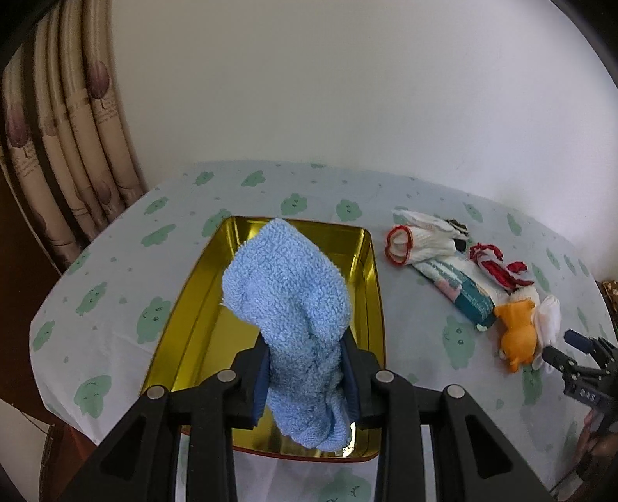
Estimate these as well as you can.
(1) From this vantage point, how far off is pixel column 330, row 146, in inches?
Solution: 19.4 inches
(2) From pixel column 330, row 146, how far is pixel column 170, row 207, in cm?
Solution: 36.0 centimetres
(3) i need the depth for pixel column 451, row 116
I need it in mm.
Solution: 370 millimetres
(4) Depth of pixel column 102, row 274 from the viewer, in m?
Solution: 0.267 metres
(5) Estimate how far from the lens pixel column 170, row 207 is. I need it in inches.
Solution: 16.1 inches
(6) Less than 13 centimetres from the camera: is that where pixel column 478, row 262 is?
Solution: Nope
